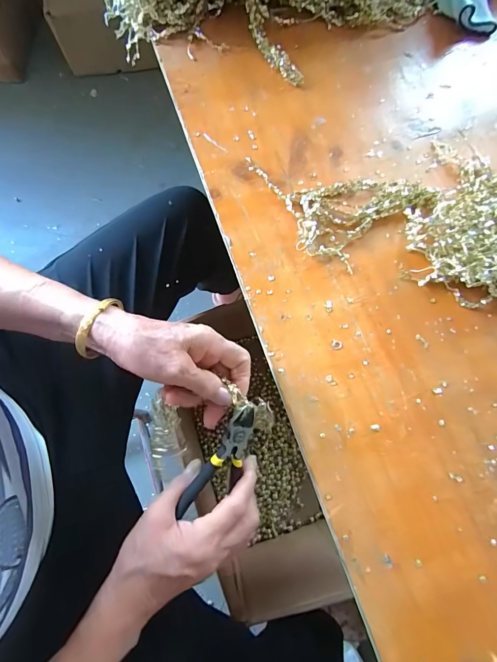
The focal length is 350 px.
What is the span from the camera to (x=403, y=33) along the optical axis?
446mm

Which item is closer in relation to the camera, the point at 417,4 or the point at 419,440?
the point at 419,440

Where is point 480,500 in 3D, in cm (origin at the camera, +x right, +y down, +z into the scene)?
(19.5, 14.3, 31.6)

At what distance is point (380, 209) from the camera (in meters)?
0.372

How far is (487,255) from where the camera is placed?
0.339 m

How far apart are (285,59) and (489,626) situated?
58.3 cm

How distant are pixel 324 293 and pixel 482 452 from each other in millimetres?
195

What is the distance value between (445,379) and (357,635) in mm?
740

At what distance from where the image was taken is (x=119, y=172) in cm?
118.0

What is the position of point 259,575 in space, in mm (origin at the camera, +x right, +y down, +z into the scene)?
(17, 446, 664)

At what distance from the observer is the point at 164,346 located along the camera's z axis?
0.266m

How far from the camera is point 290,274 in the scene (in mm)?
350

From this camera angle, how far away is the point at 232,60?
414mm

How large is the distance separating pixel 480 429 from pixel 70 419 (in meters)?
0.426

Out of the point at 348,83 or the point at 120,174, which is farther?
the point at 120,174

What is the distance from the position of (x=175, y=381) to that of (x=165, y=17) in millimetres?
448

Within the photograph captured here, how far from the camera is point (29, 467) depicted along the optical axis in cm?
32.1

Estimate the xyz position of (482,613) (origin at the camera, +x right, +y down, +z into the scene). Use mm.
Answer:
(180, 217, 293)

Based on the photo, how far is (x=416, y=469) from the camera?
0.317 meters

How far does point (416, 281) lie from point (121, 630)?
0.388 metres

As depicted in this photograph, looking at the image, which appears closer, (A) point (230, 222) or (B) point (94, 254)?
(A) point (230, 222)

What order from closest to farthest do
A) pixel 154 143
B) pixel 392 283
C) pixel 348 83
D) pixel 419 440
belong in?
pixel 419 440, pixel 392 283, pixel 348 83, pixel 154 143

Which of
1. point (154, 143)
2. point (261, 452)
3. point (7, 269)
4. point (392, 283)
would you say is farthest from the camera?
point (154, 143)
